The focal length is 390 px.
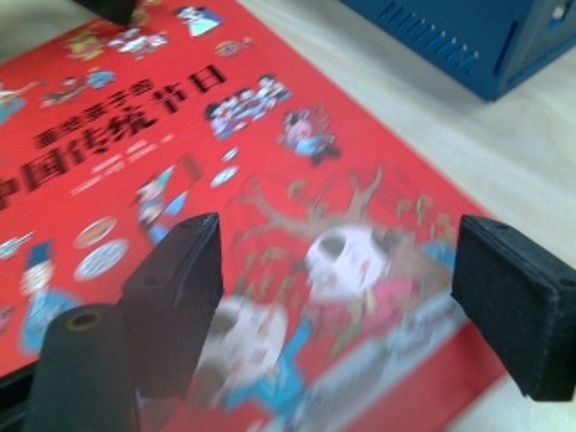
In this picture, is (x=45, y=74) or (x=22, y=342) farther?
(x=45, y=74)

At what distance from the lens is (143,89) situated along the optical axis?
195mm

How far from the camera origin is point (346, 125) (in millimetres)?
170

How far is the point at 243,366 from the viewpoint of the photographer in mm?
102

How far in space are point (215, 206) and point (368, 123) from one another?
75 millimetres

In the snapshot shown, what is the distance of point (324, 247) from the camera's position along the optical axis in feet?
0.426

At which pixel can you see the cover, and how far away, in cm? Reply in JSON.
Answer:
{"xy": [105, 162], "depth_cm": 17.3}

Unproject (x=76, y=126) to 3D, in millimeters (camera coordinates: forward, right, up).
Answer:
(187, -99, 42)

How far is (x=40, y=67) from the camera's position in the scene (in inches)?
8.37

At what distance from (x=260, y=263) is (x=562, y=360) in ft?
0.277

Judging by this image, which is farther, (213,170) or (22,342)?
(213,170)

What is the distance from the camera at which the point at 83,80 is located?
0.203 m

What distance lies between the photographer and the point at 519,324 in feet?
0.243

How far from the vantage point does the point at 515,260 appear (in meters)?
0.076

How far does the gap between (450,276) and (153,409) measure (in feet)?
0.293

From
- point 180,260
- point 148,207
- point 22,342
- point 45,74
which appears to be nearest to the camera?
point 180,260

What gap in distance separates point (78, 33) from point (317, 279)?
0.678 ft

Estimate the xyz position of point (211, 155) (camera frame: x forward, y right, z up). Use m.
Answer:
(0.169, -0.032, 0.026)
